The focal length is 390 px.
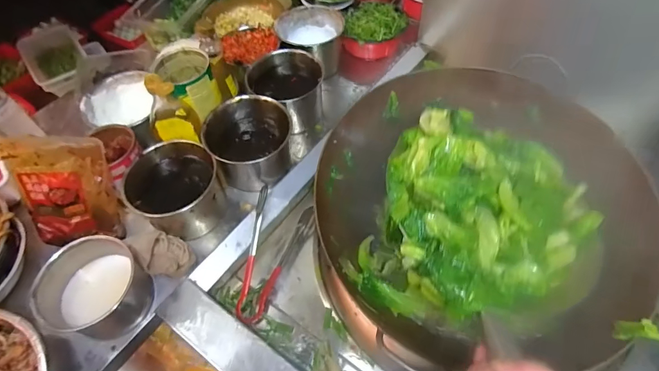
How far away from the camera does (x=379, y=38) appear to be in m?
0.876

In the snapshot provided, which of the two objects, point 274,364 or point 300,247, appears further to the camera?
point 300,247

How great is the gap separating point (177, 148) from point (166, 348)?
66.3cm

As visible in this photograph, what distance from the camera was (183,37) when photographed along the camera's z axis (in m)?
0.946

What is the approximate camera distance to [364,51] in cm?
89.1

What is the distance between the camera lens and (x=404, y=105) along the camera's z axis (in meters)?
0.686

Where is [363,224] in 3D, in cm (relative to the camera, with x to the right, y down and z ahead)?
(5.8, 6.6, 65.4)

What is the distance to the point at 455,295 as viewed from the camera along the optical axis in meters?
0.418

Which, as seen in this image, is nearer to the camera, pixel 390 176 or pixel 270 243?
pixel 390 176

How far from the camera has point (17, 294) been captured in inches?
25.49

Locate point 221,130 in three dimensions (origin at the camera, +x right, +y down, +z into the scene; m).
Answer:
(-0.202, -0.103, 0.725)

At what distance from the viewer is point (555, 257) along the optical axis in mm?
515

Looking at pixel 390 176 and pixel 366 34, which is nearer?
pixel 390 176

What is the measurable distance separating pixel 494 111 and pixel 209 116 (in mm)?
520

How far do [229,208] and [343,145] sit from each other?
25.0 cm

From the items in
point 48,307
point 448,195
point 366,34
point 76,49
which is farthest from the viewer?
point 76,49

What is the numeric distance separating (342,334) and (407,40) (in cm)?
69.0

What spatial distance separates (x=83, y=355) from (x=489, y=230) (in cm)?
60.5

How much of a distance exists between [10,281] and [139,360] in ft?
2.094

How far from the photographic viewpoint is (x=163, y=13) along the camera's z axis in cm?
96.6

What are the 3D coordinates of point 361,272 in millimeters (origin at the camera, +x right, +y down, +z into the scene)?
(46, 124, 553)

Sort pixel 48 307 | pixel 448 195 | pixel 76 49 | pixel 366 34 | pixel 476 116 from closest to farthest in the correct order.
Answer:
pixel 448 195, pixel 48 307, pixel 476 116, pixel 366 34, pixel 76 49

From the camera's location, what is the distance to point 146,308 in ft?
2.014
